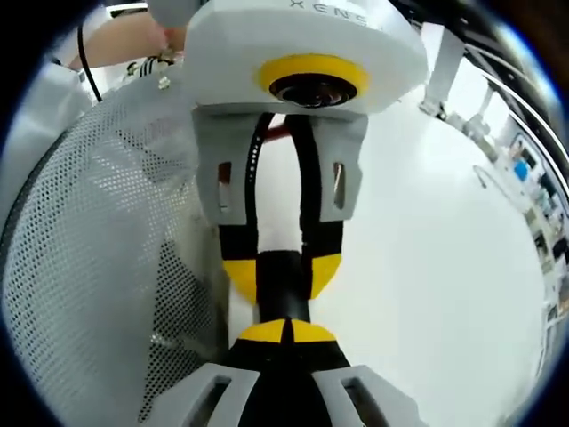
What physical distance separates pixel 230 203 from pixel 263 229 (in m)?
0.082

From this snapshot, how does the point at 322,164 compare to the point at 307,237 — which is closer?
the point at 322,164

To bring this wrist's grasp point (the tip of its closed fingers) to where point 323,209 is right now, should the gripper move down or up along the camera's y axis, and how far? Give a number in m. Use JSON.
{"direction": "up", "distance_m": 0.067}

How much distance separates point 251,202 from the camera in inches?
4.12

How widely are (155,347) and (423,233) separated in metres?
0.311

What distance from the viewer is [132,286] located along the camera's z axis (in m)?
0.115

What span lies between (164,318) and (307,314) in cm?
12.3

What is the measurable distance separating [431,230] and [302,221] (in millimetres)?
197

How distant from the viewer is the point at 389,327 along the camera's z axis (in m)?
0.134

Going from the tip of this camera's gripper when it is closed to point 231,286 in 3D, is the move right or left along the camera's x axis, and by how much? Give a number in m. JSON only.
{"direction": "left", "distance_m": 0.056}

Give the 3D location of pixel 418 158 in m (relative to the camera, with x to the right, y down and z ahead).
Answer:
(0.268, -0.142, 0.289)

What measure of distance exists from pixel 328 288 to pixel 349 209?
7.7 cm

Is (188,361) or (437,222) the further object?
(437,222)

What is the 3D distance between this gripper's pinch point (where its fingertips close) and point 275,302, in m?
0.020

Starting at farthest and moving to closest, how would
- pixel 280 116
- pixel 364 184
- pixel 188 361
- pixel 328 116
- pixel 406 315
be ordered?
1. pixel 280 116
2. pixel 364 184
3. pixel 406 315
4. pixel 188 361
5. pixel 328 116

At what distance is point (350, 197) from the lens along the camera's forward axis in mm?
106

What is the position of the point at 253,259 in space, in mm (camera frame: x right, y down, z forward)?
(-20, 19, 119)

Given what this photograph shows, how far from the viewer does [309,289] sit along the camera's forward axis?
0.142 metres

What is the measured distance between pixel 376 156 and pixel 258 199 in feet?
0.696

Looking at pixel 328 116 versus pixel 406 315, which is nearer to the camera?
pixel 328 116

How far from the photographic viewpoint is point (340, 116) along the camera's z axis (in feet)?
0.249

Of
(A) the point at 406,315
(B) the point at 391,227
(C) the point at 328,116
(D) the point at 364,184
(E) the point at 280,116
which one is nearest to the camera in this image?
(C) the point at 328,116

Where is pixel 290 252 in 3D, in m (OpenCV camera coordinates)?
(0.005, 0.019, 0.161)

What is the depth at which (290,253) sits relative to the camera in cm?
16.0

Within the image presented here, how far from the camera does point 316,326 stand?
0.093 metres

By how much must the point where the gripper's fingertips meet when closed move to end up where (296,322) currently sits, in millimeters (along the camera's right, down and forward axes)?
(-4, -2, -29)

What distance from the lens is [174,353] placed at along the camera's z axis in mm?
115
